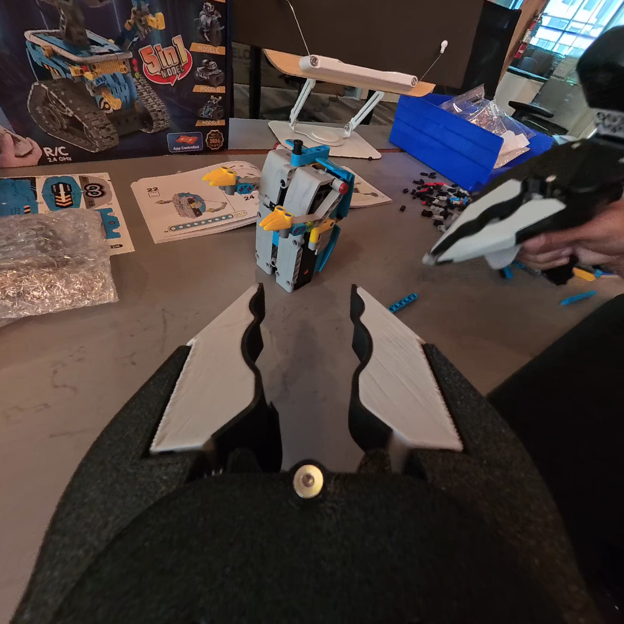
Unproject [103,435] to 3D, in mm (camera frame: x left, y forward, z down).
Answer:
(51, 64, 30)

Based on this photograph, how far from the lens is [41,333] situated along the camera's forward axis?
0.635 feet

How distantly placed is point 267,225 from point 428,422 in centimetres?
14.2

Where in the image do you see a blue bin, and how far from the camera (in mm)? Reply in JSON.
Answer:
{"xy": [445, 141], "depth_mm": 552}

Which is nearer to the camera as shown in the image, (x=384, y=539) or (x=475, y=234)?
(x=384, y=539)

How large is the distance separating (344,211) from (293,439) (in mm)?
194

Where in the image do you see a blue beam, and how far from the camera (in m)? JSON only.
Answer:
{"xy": [403, 301], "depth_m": 0.282}

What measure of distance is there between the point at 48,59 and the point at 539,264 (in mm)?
559

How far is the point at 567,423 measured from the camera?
0.681 ft

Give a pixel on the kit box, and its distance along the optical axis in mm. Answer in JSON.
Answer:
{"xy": [111, 78], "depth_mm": 304}

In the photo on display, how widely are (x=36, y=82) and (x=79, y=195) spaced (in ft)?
0.364

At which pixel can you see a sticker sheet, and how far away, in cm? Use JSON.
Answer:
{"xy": [64, 195], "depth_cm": 29.5}

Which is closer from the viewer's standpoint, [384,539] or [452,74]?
[384,539]

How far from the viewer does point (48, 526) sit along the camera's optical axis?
0.432 ft

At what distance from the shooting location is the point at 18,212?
0.266 meters

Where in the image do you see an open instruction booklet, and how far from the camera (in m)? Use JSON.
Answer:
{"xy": [195, 202], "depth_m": 0.323}

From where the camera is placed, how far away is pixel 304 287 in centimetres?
27.7

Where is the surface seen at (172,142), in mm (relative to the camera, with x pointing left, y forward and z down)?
(209, 392, -253)

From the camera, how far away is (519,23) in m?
2.920

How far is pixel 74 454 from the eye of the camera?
0.502 ft

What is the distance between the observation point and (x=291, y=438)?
0.595 feet

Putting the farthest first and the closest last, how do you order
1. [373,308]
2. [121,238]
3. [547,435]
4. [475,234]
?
[121,238], [475,234], [547,435], [373,308]

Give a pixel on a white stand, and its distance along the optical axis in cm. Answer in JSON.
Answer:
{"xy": [350, 126], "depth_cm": 59.3}
